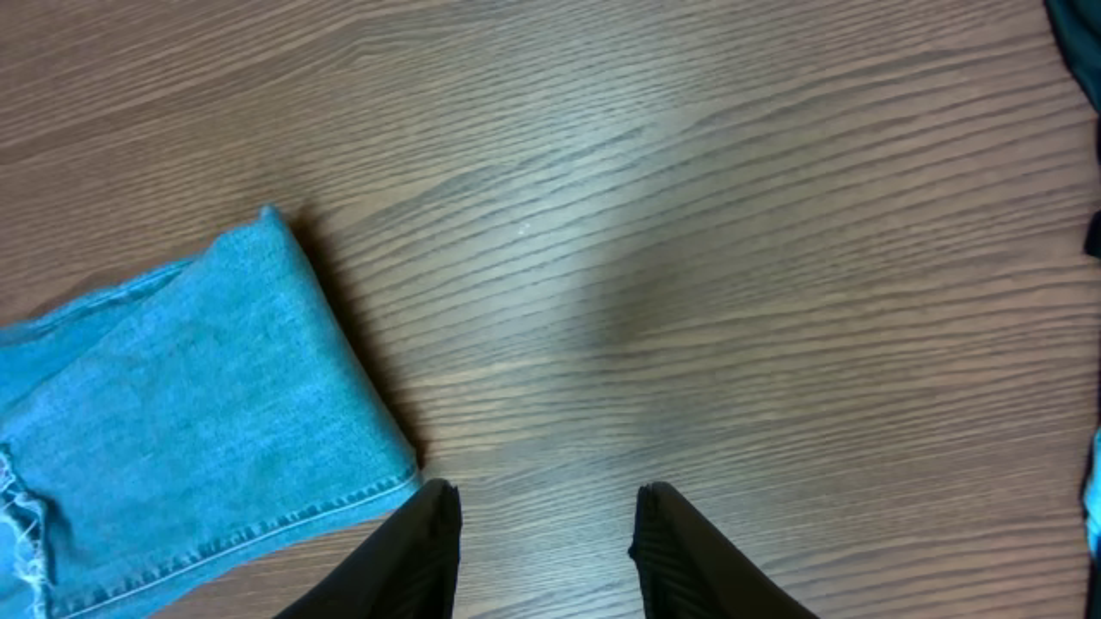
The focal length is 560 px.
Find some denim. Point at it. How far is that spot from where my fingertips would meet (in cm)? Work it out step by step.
Where the fingertips would meet: at (544, 512), depth ≈ 9.5 cm
Denim: at (203, 446), depth ≈ 36.2 cm
Ahead = object depth - fingertip depth = 36.2 - 9.5 = 26.7 cm
Right of the fingertips ≈ -22.3 cm
Down from the fingertips ≈ 5.6 cm
Distance = √(ahead² + right² + down²) = √(26.7² + (-22.3)² + 5.6²) = 35.2 cm
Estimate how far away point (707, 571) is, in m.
0.062
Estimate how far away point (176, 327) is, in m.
0.346
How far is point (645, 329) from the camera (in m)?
0.342
